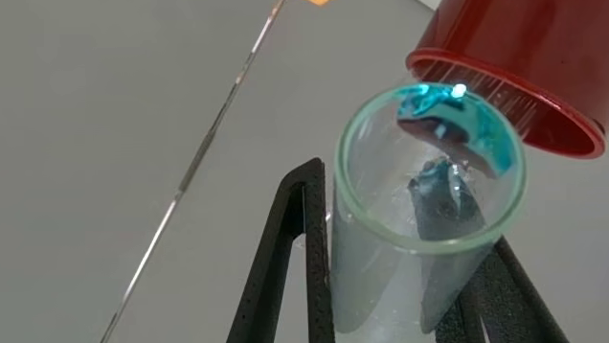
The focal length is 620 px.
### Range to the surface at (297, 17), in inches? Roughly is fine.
17 in.

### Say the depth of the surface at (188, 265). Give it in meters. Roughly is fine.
0.44 m.

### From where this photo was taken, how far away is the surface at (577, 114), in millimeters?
202 mm.

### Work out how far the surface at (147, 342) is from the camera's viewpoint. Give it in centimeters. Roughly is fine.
44 cm.

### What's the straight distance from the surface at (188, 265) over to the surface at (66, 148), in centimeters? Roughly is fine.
11 cm.

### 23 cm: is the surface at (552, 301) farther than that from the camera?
Yep.

